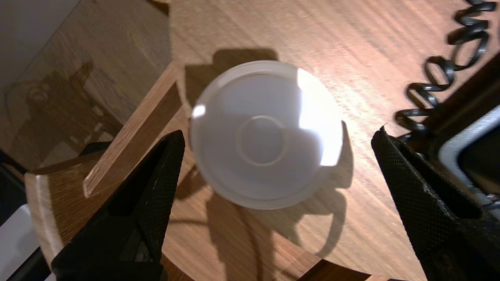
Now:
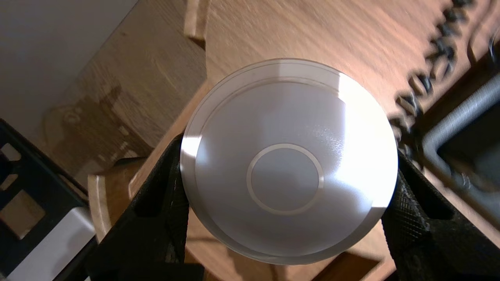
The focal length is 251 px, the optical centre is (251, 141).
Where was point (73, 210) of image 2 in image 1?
[23, 207]
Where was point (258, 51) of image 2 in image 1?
[237, 22]
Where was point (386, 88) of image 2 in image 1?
[395, 76]
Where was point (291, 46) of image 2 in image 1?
[279, 18]
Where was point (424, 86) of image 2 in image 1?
[443, 75]
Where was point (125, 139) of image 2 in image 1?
[100, 120]
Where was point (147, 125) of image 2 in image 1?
[122, 105]
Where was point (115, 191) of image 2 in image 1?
[64, 191]
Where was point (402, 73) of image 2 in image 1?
[417, 60]
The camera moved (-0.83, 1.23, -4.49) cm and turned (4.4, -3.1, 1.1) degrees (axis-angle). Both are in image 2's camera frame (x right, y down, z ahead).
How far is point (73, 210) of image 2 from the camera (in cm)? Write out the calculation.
In image 1: (23, 207)
Lens distortion: small
Corrected for the turn = (23, 207) rotated by (-4.4, 3.1, -1.1) degrees = (43, 229)
Parallax in x = 43 − 73 = -30 px
Pixels from centre = 43 − 251 = -208 px
Depth = (focal length × move right − pixels from centre × move ahead) ÷ parallax = (251 × (-0.83) − (-208) × (-4.49)) ÷ (-30) = (-208.33 − 933.92) ÷ (-30) = -1142.25 ÷ (-30) = 38.1 cm
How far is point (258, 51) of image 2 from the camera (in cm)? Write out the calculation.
In image 1: (237, 22)
Lens distortion: small
Corrected for the turn = (237, 22) rotated by (-4.4, 3.1, -1.1) degrees = (249, 45)
Parallax in x = 249 − 258 = -9 px, too small to triangulate
Estimated depth ≈ 22.7 cm
